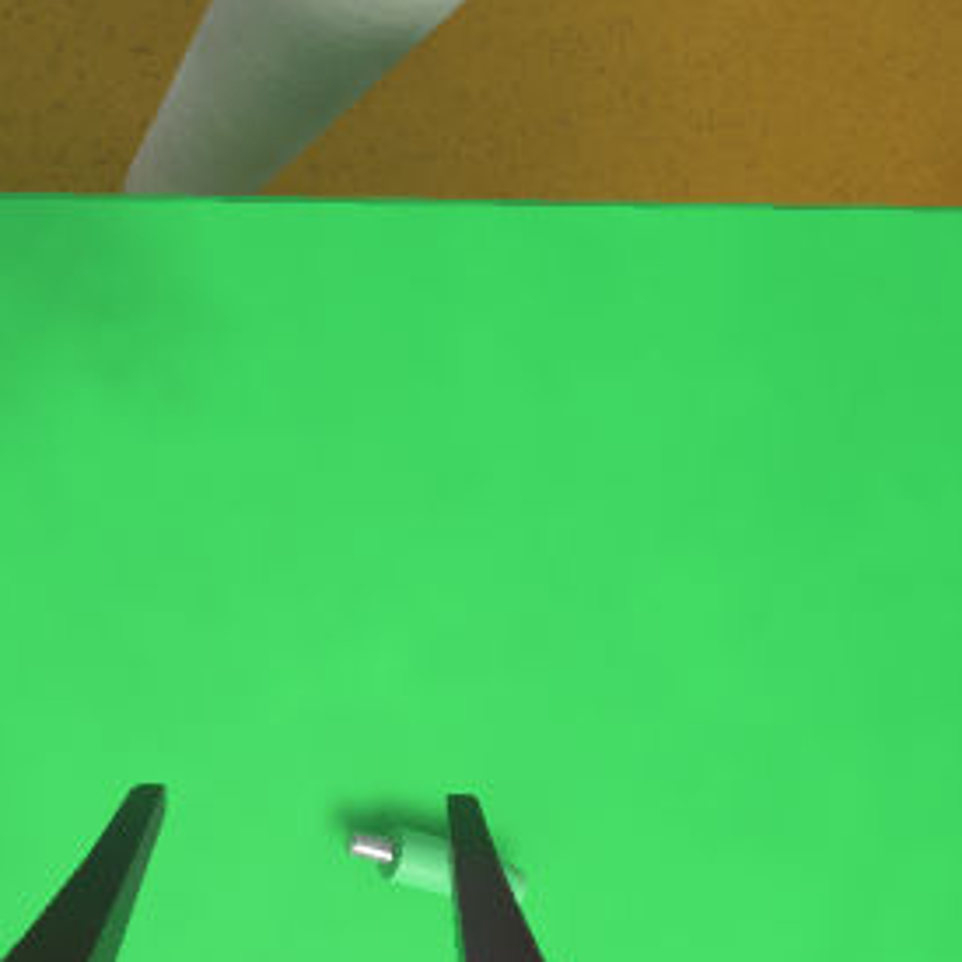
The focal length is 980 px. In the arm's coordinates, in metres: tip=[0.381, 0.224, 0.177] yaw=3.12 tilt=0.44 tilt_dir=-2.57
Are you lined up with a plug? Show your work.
Plug: at (418, 858)
Going straight down, the gripper lands at: (193, 663)
Offset right in the picture ≈ 0.050 m
Offset up in the picture ≈ -0.043 m
Picture right, in the arm's axes = (cos(yaw), sin(yaw)) = (cos(3.12), sin(3.12)) = (-1.000, 0.022)
Picture up, in the arm's axes = (-sin(yaw), cos(yaw)) = (-0.022, -1.000)
Move = offset right * picture right + offset up * picture up = 0.050 * (-1.000, 0.022) + (-0.043) * (-0.022, -1.000) = (-0.049, 0.044) m
Target = tip + move = (0.381, 0.224) + (-0.049, 0.044) = (0.332, 0.268) m
Length of the move = sqrt((-0.049)^2 + 0.044^2) = 0.066 m
Lined up (within 0.02 m)? 0.066 >= 0.02, so no
